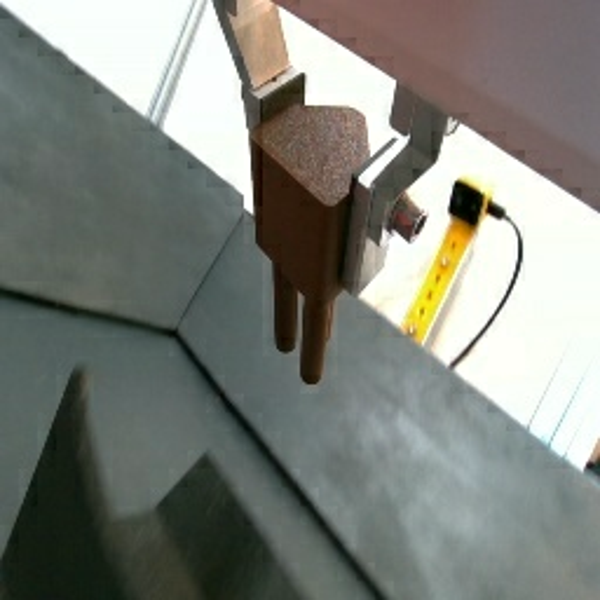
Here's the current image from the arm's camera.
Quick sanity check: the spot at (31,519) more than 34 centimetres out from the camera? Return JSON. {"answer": false}
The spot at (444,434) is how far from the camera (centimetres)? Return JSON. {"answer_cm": 36.2}
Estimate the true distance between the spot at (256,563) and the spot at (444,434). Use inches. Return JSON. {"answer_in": 9.3}
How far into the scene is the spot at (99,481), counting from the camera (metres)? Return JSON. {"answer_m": 0.137}
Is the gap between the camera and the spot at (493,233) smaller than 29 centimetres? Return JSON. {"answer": false}
